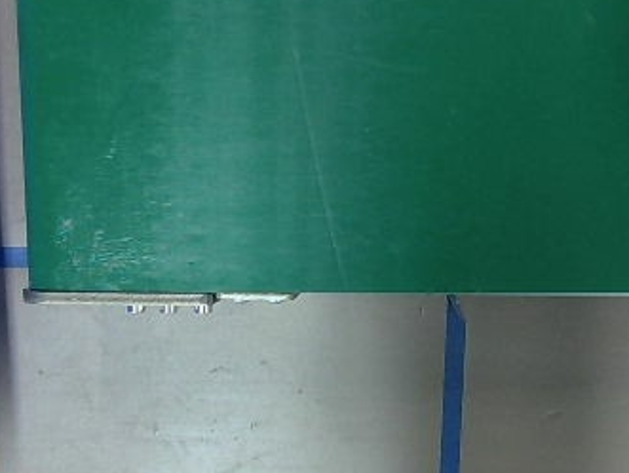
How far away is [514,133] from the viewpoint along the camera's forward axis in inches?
14.33

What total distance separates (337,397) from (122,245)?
5.42 inches

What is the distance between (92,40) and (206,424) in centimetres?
19.3

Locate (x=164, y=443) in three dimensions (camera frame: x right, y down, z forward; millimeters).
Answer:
(-77, 106, 451)

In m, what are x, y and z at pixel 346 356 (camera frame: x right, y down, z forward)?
(0.016, 0.061, 0.443)

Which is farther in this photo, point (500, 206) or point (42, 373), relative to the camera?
point (42, 373)

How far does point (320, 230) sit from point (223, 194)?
0.140 feet

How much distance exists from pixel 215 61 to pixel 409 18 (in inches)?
3.18

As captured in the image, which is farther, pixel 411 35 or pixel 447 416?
pixel 447 416

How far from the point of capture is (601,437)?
43.5 cm

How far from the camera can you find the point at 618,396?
1.423 feet

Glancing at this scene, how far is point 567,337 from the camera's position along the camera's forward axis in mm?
434

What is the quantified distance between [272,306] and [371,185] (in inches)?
4.13

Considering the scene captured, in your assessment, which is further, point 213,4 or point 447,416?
point 447,416

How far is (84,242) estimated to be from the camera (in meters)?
0.38

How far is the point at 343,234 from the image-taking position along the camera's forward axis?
14.53 inches

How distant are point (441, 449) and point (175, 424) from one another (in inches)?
5.37

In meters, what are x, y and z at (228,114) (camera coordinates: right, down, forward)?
(-0.035, -0.049, 0.372)

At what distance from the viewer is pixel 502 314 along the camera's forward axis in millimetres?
436

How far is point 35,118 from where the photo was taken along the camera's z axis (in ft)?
1.24

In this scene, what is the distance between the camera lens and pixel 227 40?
37.0 centimetres
